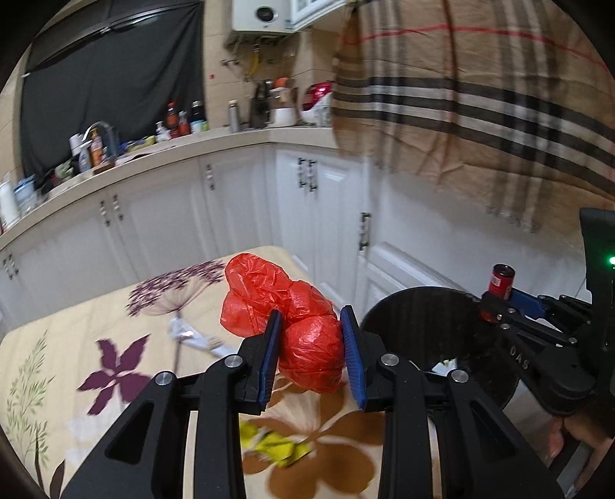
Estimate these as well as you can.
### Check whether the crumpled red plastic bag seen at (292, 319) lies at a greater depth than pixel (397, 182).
no

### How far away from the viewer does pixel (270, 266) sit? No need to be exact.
14 centimeters

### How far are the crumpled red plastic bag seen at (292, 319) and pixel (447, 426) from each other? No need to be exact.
9 centimeters

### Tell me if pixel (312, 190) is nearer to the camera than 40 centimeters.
no

